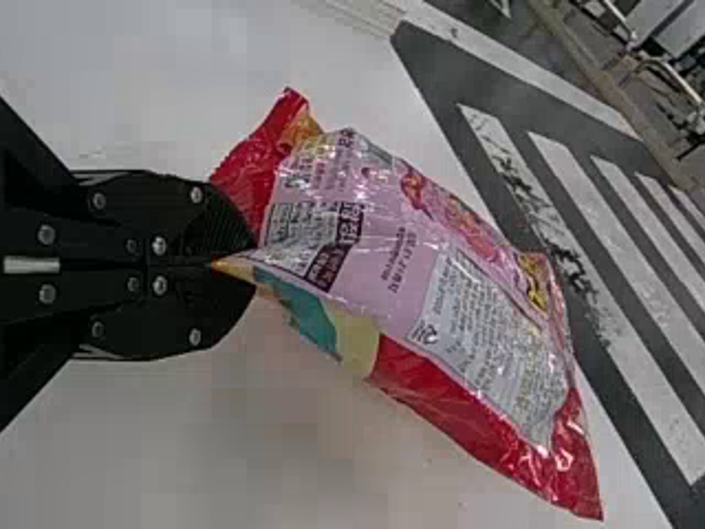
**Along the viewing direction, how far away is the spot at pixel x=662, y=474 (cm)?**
About 170.4 cm

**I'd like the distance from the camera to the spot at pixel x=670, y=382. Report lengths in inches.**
About 85.9 in

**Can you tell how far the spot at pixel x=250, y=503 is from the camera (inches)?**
About 8.9 in

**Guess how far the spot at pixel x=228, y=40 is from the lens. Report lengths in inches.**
About 17.5 in

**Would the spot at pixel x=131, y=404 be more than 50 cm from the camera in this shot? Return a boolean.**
False

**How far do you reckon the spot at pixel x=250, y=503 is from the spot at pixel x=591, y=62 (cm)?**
About 729.6 cm

